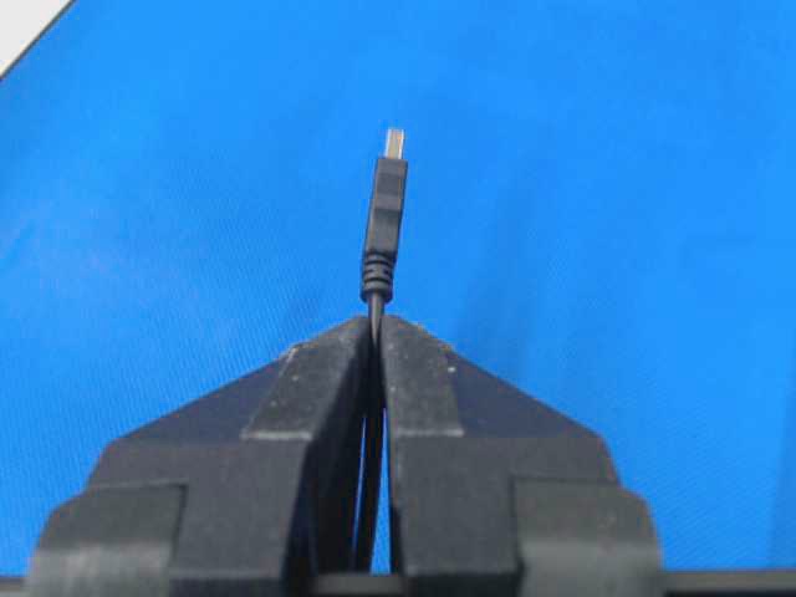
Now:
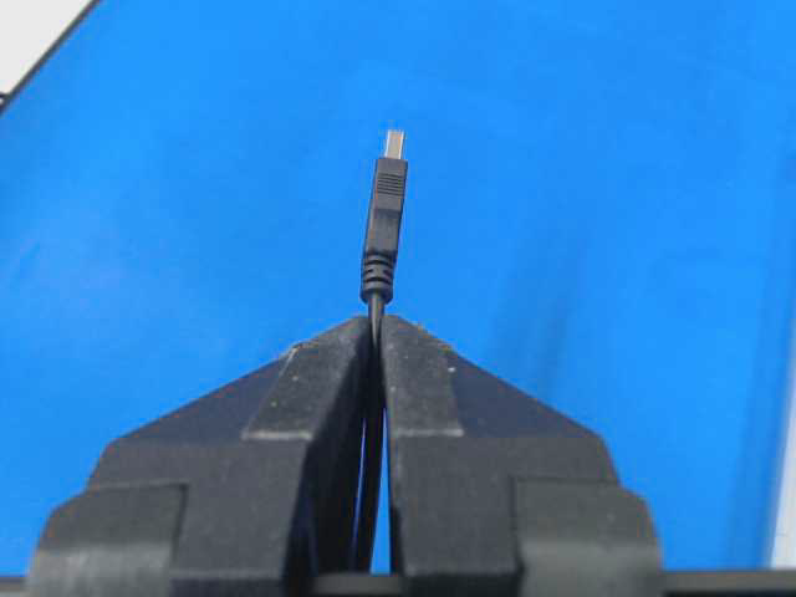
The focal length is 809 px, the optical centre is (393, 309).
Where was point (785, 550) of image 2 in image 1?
out of view
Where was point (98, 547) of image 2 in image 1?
on the gripper
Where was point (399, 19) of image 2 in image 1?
out of view
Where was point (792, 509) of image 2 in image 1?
out of view
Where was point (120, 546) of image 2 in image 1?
on the gripper
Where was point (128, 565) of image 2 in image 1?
on the gripper
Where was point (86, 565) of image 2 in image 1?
on the gripper
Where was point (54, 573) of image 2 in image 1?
on the gripper
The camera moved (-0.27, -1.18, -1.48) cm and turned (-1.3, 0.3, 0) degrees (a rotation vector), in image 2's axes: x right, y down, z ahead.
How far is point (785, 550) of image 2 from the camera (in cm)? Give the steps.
In image 1: out of view, so can't triangulate
Estimated depth ≈ 23.2 cm
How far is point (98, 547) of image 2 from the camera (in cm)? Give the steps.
In image 1: it moves with the camera, so can't triangulate
Estimated depth ≈ 6.6 cm
